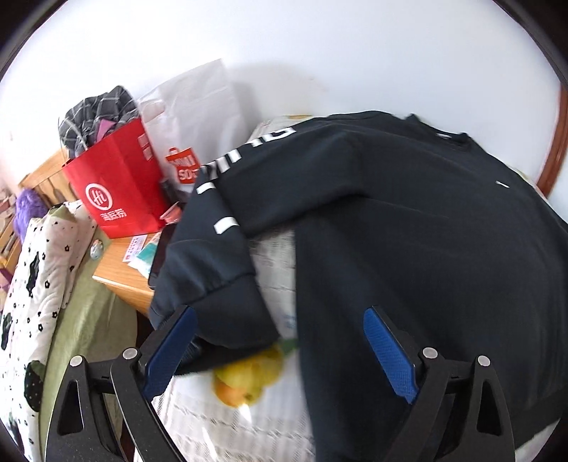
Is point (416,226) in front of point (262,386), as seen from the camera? Nope.
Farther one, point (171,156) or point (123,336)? Point (123,336).
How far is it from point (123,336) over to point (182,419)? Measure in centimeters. About 58 cm.
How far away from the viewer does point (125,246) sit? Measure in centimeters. About 45 cm.
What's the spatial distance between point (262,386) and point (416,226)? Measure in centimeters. About 20 cm.
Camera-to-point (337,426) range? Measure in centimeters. About 9 cm.
